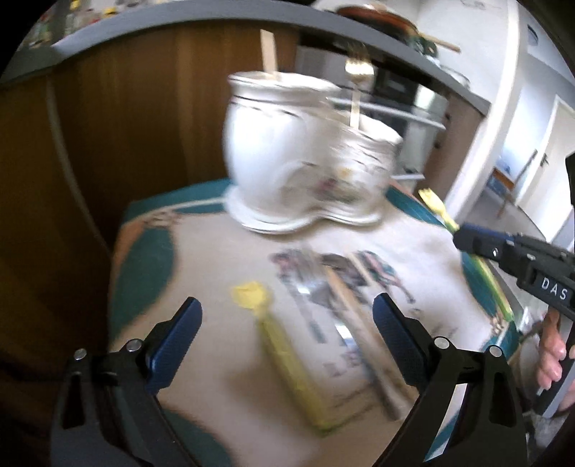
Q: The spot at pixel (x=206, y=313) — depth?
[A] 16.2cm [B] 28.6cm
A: A
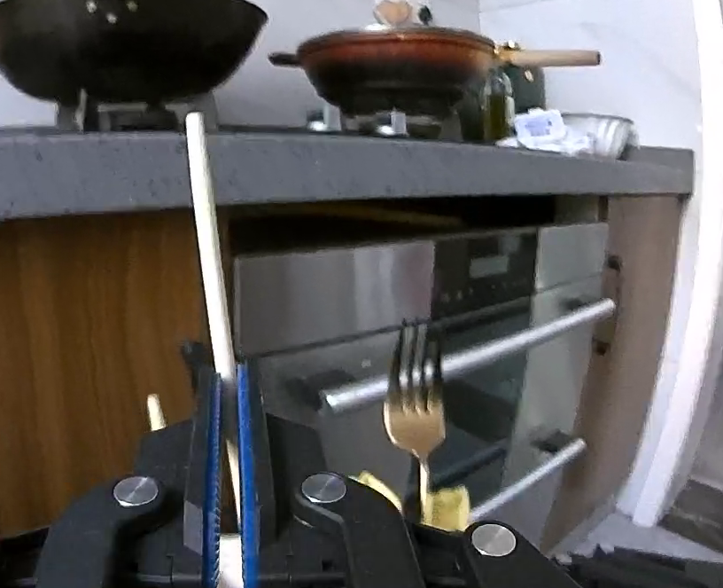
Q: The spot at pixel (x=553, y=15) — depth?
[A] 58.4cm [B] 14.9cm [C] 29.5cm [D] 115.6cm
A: D
